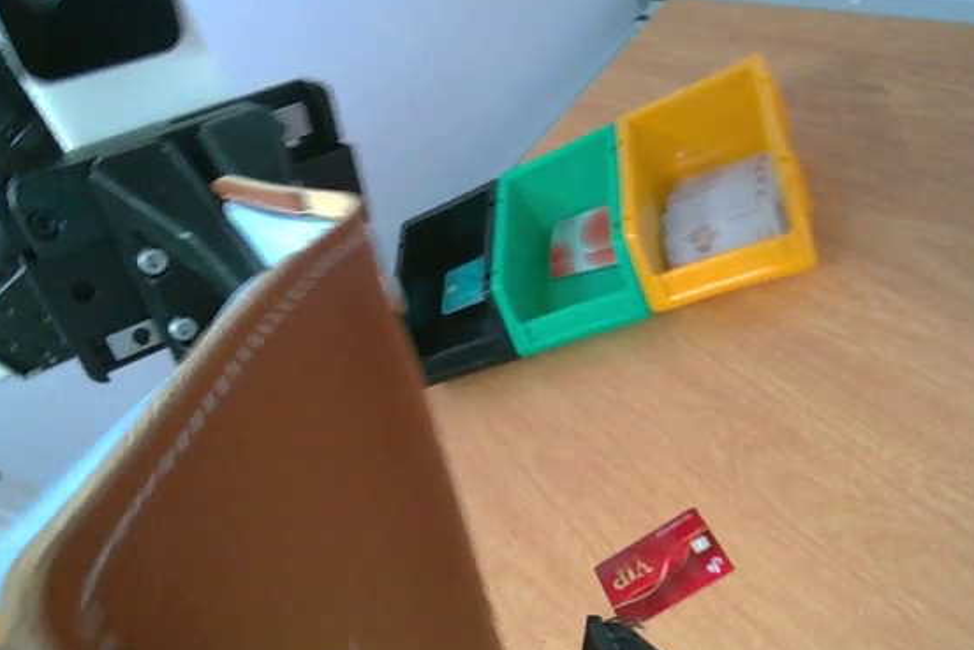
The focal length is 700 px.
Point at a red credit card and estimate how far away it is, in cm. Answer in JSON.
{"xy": [677, 559], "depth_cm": 47.4}
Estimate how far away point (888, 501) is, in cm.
41.2
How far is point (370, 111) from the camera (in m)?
0.76
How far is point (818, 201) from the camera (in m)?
0.53
